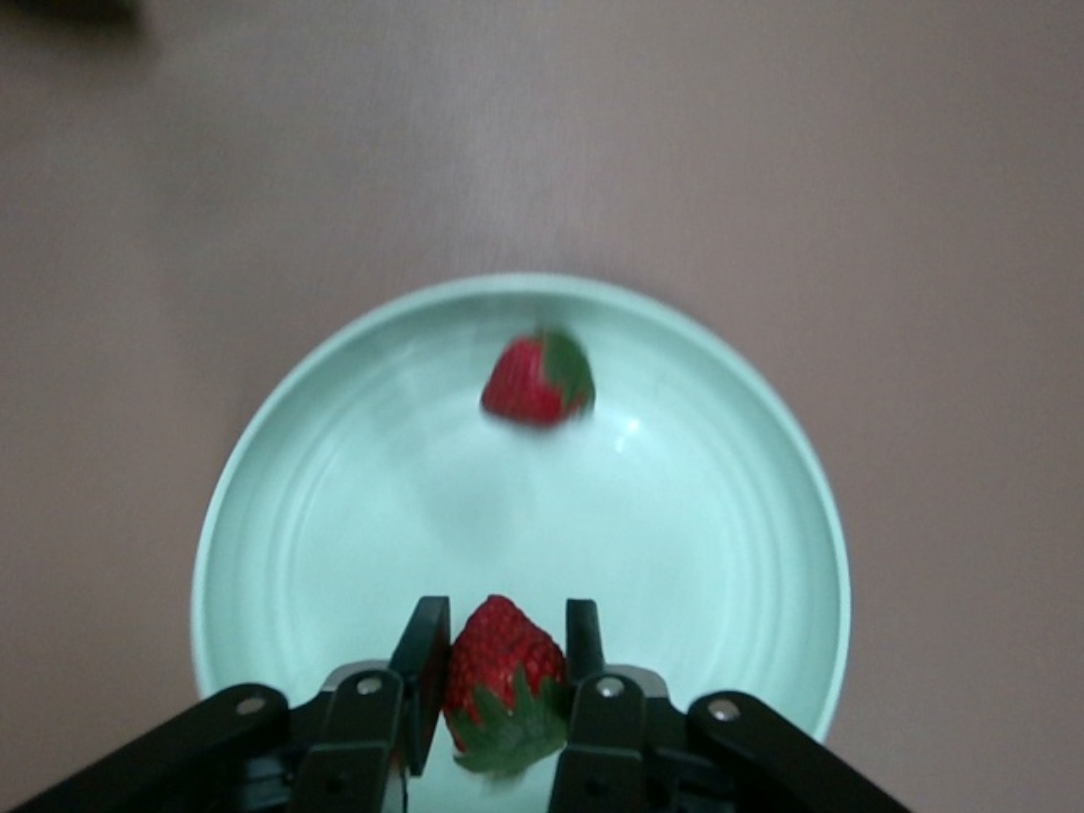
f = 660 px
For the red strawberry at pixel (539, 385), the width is 4 cm.
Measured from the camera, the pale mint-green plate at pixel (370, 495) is 22 cm away.
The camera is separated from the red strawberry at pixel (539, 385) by 20 cm.
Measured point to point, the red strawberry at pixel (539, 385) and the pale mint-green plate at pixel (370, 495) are 7 cm apart.
